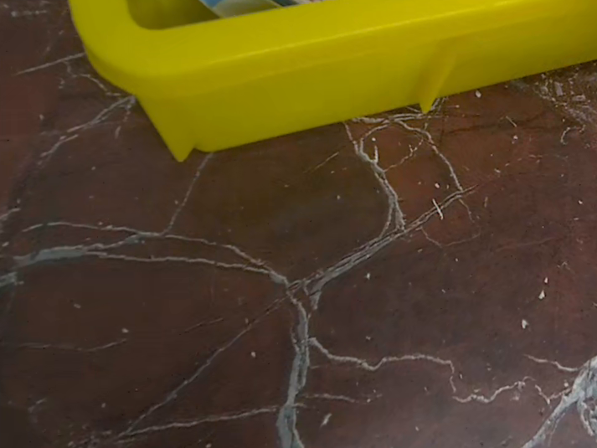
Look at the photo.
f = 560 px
(1) What depth does the camera see the spot at pixel (281, 0) at?
Solution: 216 millimetres.
(2) What depth does the camera see the spot at pixel (221, 446) at?
Solution: 226 millimetres.
(3) What depth does the camera see the spot at pixel (407, 343) at?
Solution: 233 millimetres.
(4) What depth does the camera see the spot at pixel (592, 446) at?
Solution: 225 millimetres.
(5) What depth does the camera see the spot at pixel (271, 421) at?
Solution: 227 millimetres.
(6) What depth does the camera see the spot at pixel (378, 356) at?
Solution: 232 millimetres.
